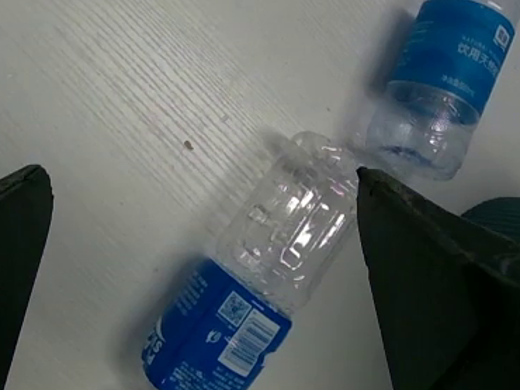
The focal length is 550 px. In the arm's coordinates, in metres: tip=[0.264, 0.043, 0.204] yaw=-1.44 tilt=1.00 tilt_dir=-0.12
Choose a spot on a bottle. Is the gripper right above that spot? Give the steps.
Bottle: pixel (436, 95)
Spot straight below the gripper: (99, 166)
Gap right in the image: about 0.195 m
Gap up in the image: about 0.044 m
Image right, in the arm's axes = (cos(yaw), sin(yaw)) = (cos(-1.44), sin(-1.44)) = (0.130, -0.991)
Image up, in the arm's axes = (-sin(yaw), cos(yaw)) = (0.991, 0.130)
Move = gap right * image right + gap up * image up = 0.195 * (0.130, -0.991) + 0.044 * (0.991, 0.130) = (0.069, -0.188) m
New position = tip + move = (0.264, 0.043) + (0.069, -0.188) = (0.333, -0.145) m
Distance to move = sqrt(0.069^2 + (-0.188)^2) = 0.200 m
Lined up (within 0.02 m)? 0.200 >= 0.02, so no
